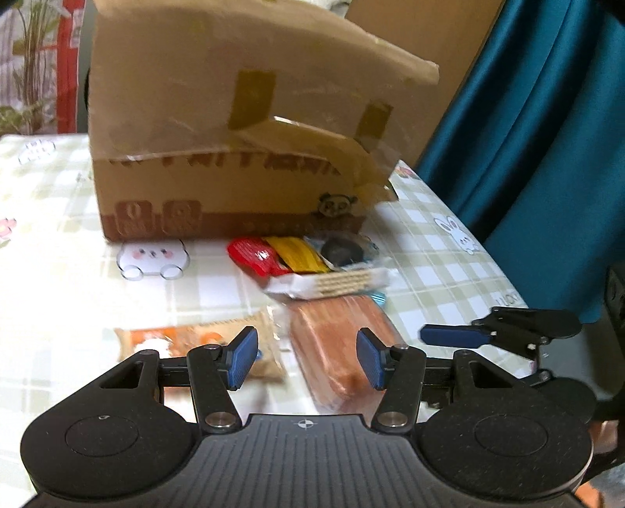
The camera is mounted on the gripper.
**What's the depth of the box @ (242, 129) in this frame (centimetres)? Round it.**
Approximately 21 centimetres

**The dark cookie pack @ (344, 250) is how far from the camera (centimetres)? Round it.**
Approximately 33 centimetres

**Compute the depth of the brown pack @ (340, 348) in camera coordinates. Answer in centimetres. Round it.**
Approximately 22 centimetres

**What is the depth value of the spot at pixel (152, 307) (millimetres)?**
Approximately 240 millimetres

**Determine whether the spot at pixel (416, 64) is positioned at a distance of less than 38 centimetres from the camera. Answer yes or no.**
Yes

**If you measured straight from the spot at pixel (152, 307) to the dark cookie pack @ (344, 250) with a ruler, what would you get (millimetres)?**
Approximately 210 millimetres

